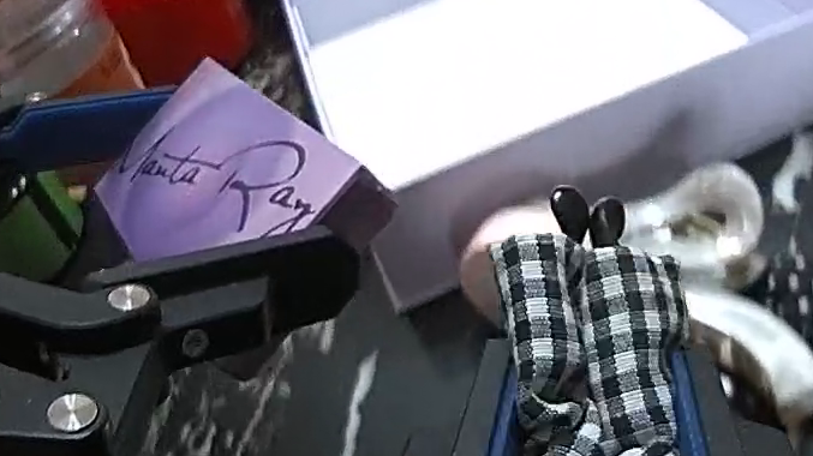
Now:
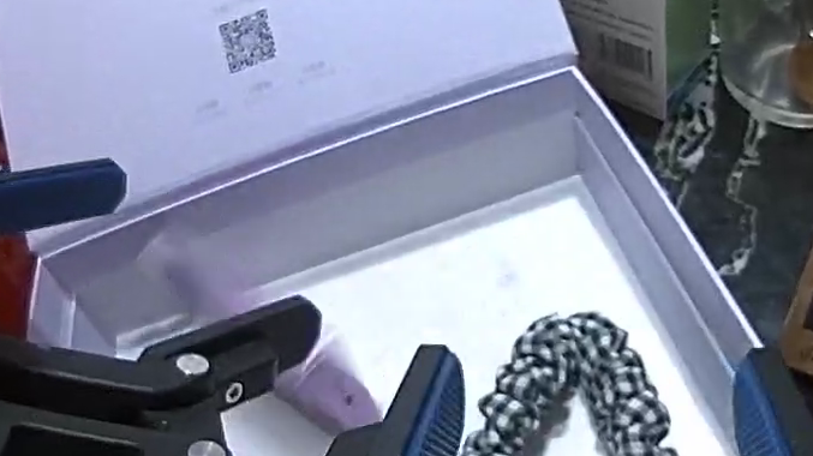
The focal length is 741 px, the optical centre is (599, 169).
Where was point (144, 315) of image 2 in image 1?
[339, 26]
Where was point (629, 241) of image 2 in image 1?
out of view
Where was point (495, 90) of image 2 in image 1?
out of view
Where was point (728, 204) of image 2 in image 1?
out of view
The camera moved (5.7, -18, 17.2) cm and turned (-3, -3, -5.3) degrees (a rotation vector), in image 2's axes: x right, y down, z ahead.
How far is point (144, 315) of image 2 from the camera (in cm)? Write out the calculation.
Match in image 1: (339, 26)
Lens distortion: too large to triangulate
Estimated depth ≈ 25.2 cm
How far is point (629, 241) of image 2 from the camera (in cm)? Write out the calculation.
Match in image 1: out of view, so can't triangulate
Estimated depth ≈ 25.9 cm
